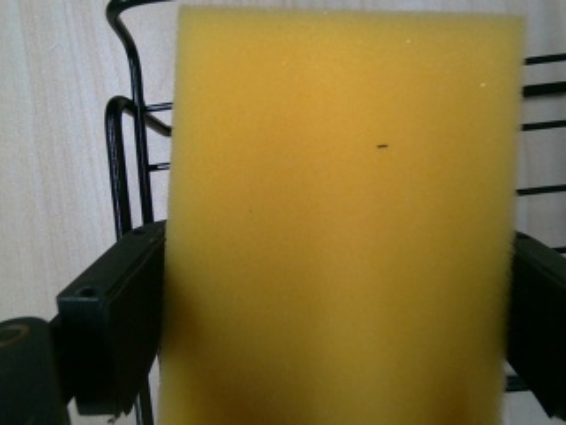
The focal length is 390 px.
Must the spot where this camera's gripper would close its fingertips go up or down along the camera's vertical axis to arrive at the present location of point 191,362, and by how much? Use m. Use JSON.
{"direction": "down", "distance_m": 0.020}

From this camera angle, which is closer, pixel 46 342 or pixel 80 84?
pixel 46 342

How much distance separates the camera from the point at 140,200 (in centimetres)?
13.3

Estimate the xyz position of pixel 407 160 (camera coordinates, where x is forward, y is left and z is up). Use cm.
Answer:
(6.3, -2.1, 0.9)

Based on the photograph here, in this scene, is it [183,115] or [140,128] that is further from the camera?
[140,128]

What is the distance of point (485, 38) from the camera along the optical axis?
64 millimetres

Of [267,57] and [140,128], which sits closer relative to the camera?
[267,57]

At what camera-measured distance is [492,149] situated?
2.58 inches

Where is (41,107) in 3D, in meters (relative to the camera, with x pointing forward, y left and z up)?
(0.148, 0.093, 0.041)

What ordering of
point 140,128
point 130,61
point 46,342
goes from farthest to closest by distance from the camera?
point 130,61 > point 140,128 > point 46,342

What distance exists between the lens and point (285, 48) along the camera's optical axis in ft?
0.210

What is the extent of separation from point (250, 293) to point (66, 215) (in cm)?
11.6

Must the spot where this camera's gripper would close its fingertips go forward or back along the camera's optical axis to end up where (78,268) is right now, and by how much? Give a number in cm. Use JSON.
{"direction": "forward", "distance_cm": 3.6}

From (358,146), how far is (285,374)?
0.130 ft

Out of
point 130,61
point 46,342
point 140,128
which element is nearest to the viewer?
point 46,342

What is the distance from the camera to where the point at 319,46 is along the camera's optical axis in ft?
0.209

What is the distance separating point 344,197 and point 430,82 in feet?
0.089

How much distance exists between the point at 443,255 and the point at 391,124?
0.026 metres

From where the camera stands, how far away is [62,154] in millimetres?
148

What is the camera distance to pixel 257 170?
63mm

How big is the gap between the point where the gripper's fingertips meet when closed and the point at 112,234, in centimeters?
8.2

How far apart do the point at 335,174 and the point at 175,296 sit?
3.4 centimetres

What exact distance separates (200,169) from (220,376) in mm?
36

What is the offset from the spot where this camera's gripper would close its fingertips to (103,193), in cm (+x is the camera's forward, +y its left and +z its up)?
(3.5, 7.8, 1.4)

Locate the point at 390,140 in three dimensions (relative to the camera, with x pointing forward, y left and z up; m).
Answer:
(0.067, -0.019, 0.013)

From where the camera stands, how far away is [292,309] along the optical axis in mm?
63

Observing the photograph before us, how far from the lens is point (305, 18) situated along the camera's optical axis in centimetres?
6.4
